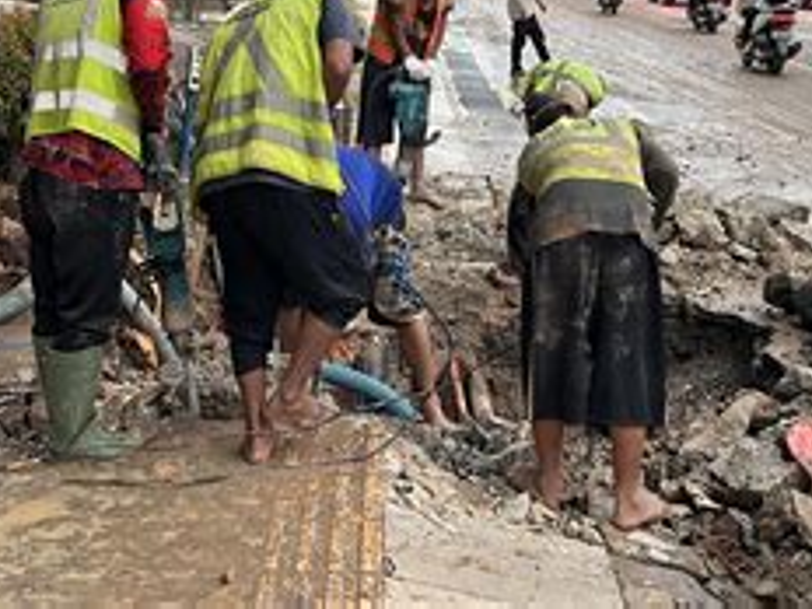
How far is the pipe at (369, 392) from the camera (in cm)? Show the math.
Edge pixels: (322, 362), (417, 420)
Physical span ≈ 39.4 cm
Apparent span = √((417 - 322)² + (420 - 362)²) = 111 px
Focal length ≈ 1410 px
Depth = focal length · physical span / apparent span = 1410 · 39.4 / 111 = 500.5 cm
